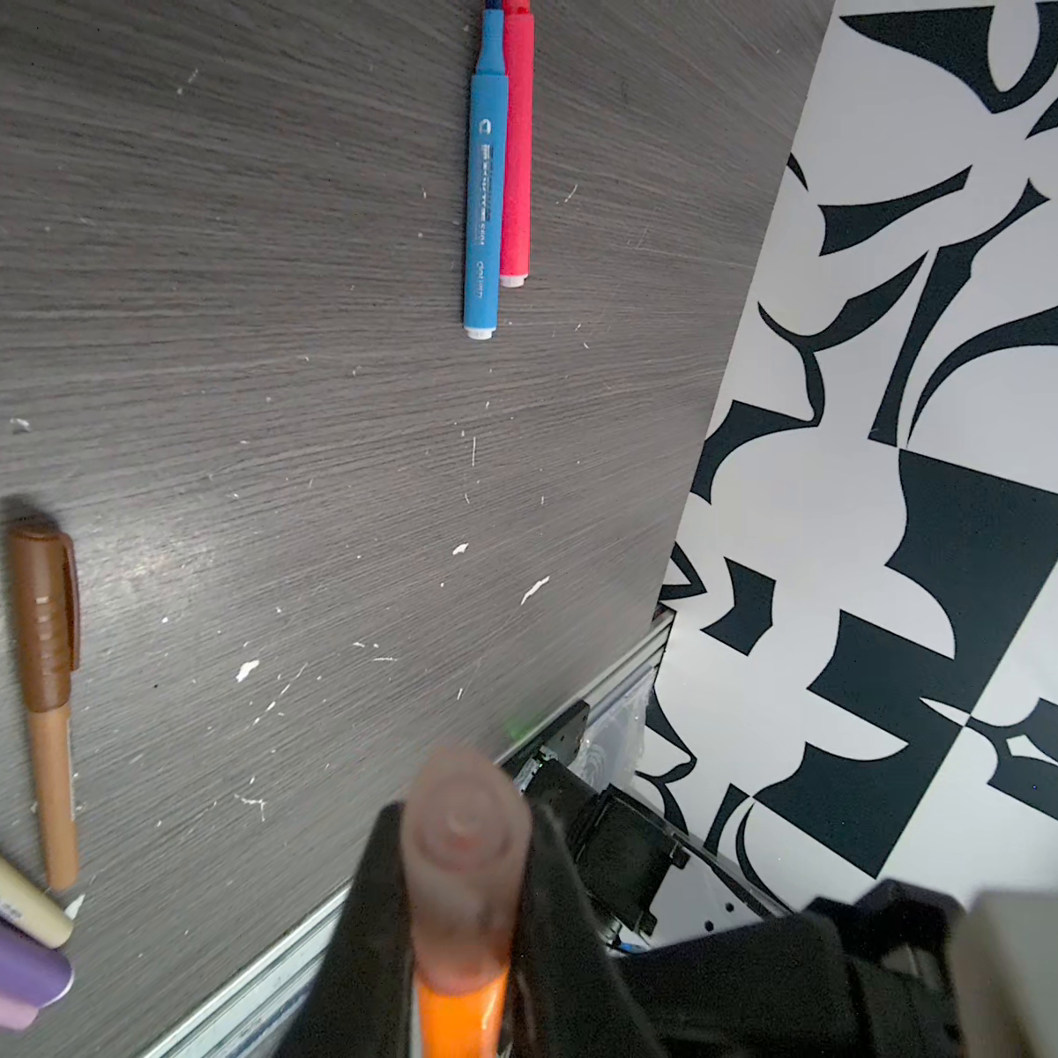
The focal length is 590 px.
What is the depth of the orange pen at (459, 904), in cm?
7.0
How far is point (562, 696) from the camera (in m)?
0.56
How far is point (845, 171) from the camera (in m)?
0.54
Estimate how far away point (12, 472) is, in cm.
16.7
